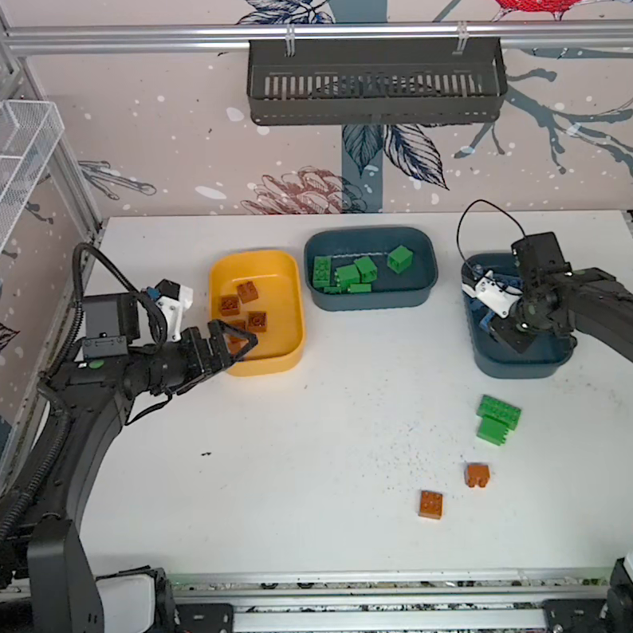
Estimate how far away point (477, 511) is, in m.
0.853
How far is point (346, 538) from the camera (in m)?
0.826
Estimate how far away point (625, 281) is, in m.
1.147
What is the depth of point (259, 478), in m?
0.912
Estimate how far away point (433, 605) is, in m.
0.778
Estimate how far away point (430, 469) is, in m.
0.897
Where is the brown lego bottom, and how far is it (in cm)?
(431, 504), 84.0 cm
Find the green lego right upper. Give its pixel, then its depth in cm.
(497, 410), 94.2 cm
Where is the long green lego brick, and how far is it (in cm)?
(322, 264), 114.4 cm
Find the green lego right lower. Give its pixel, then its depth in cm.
(491, 430), 92.6 cm
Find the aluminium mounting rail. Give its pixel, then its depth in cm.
(399, 627), 76.1 cm
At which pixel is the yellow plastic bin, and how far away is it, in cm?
(260, 292), 110.9 cm
